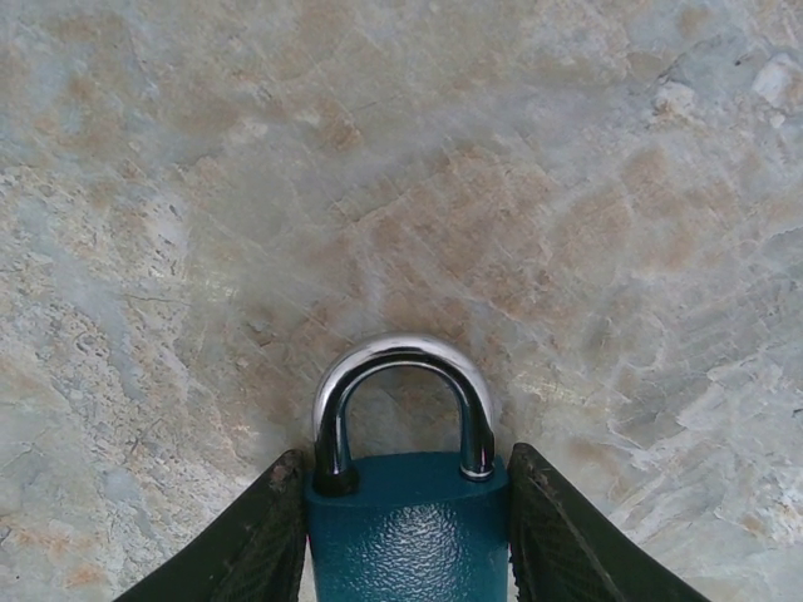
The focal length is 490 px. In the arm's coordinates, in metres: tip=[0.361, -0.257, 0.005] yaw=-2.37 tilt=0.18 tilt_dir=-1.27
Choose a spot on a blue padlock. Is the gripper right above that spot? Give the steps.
Blue padlock: at (408, 533)
Going straight down, the gripper lands at: (407, 472)
Gap right in the image ≈ -0.001 m
Gap up in the image ≈ -0.004 m
Image right, in the arm's axes = (cos(yaw), sin(yaw)) = (cos(-2.37), sin(-2.37)) = (-0.717, -0.697)
Image up, in the arm's axes = (-sin(yaw), cos(yaw)) = (0.697, -0.717)
Move = gap right × image right + gap up × image up = -0.001 × (-0.717, -0.697) + (-0.004) × (0.697, -0.717) = (-0.002, 0.004) m
New position = tip + move = (0.361, -0.257) + (-0.002, 0.004) = (0.359, -0.253) m
Distance to move = √((-0.002)² + 0.004²) = 0.004 m
Lined up (within 0.02 m)? 0.004 < 0.02, so yes
